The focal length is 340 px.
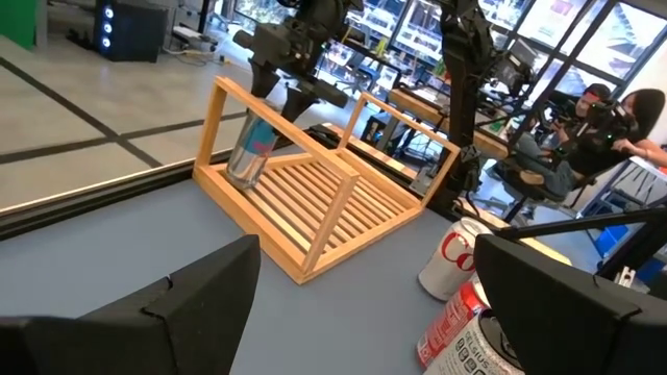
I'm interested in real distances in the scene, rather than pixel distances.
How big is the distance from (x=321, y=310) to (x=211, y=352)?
33.9 cm

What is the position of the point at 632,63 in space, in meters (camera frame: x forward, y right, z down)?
(2.801, 2.482, -1.073)

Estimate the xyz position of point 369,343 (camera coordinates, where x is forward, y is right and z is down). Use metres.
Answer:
(0.382, 0.037, 0.174)

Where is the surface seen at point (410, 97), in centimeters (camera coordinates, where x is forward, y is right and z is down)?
(182.2, 39.8, -50.5)

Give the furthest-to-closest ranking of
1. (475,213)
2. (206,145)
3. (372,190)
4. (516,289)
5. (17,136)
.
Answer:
(17,136) > (475,213) > (372,190) > (206,145) > (516,289)

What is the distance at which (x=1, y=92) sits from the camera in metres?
1.93

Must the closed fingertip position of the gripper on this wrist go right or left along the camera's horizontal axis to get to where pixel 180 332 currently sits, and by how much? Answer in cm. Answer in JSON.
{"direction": "left", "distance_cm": 3.9}

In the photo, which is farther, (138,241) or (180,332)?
(138,241)

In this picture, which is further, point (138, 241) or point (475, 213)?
point (475, 213)

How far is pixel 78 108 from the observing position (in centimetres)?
206.5

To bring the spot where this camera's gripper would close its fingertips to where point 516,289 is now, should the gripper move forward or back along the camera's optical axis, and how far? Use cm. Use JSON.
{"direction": "back", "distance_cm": 2.4}

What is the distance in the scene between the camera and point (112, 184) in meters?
0.42

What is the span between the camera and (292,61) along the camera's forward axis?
44.2cm

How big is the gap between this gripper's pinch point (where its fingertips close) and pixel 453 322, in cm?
29.7

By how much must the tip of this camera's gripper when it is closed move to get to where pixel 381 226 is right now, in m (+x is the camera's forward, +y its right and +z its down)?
(0.462, 0.067, 0.041)

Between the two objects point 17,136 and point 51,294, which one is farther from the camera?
point 17,136

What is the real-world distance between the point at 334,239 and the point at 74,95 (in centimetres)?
248.5

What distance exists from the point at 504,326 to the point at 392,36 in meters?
3.50

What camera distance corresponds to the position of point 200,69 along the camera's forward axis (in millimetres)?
3291

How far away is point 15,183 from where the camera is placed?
4.658 feet

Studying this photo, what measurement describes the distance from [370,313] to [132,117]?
7.726 feet

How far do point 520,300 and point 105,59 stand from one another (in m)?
3.60

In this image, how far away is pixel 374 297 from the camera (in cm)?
45.0

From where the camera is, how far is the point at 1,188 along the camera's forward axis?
4.517 ft

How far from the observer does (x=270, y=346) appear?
0.33 m

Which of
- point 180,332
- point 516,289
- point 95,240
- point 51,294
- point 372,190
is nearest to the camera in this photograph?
point 180,332

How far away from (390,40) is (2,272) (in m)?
3.38
